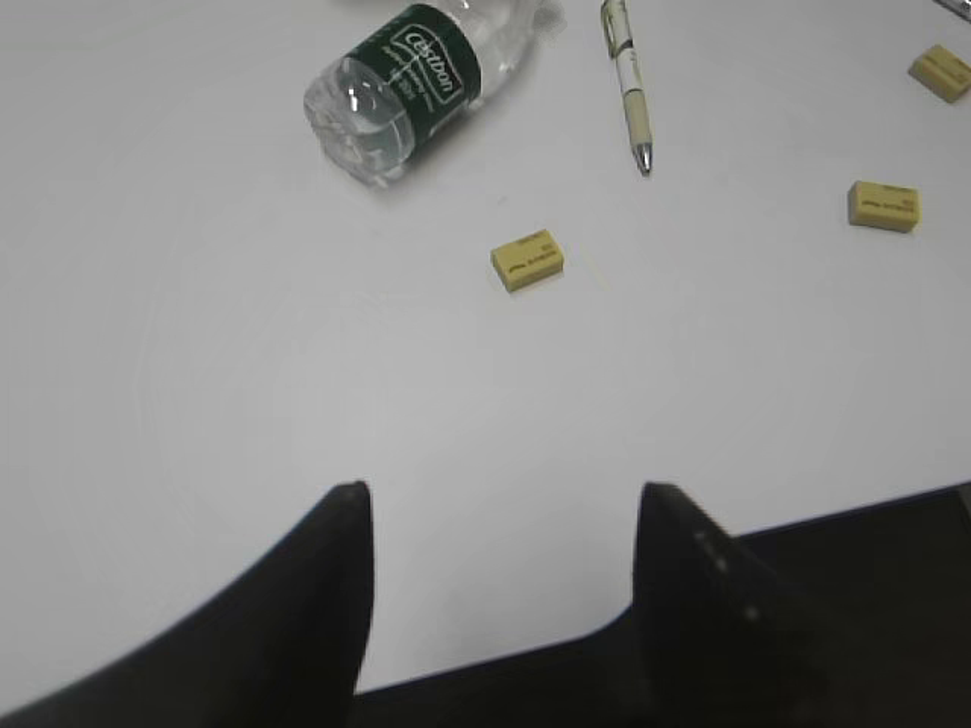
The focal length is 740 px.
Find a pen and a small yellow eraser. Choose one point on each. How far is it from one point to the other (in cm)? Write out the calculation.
Pen: at (618, 29), depth ~ 45.0 cm
Small yellow eraser: at (877, 205), depth ~ 39.3 cm
Difference in the image plane ~ 17.1 cm
Depth difference = 45.0 - 39.3 = 5.7 cm
Total distance = sqrt(difference in the image plane**2 + depth difference**2) = sqrt(17.1**2 + 5.7**2) = 18.0 cm
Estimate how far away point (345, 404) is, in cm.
34.8
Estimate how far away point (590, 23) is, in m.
0.465
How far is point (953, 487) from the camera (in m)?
0.338
